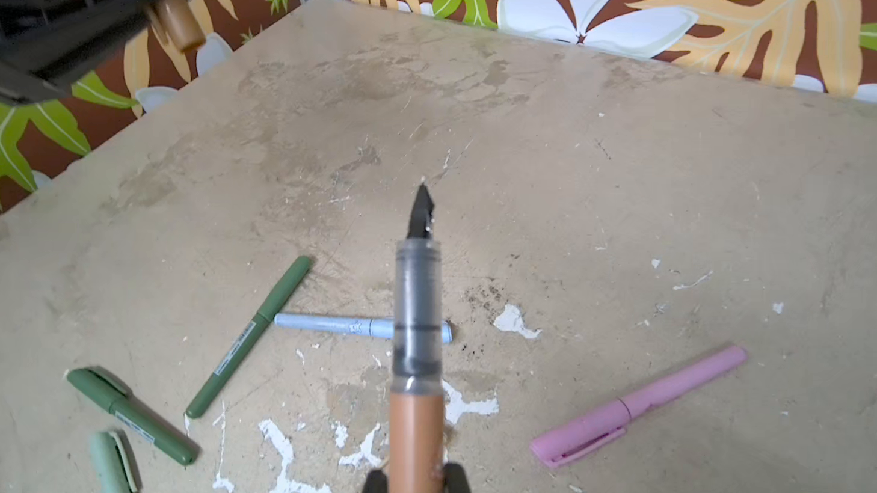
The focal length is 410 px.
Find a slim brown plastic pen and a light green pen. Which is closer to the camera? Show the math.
Slim brown plastic pen: at (418, 395), depth: about 8.8 cm
Light green pen: at (117, 485), depth: about 26.0 cm
Compare the depths: 8.8 < 26.0
Closer: slim brown plastic pen
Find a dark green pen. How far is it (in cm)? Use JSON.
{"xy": [302, 264], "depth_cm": 33.7}
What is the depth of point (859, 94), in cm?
36.5
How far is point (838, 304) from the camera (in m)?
0.252
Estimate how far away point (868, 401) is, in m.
0.220
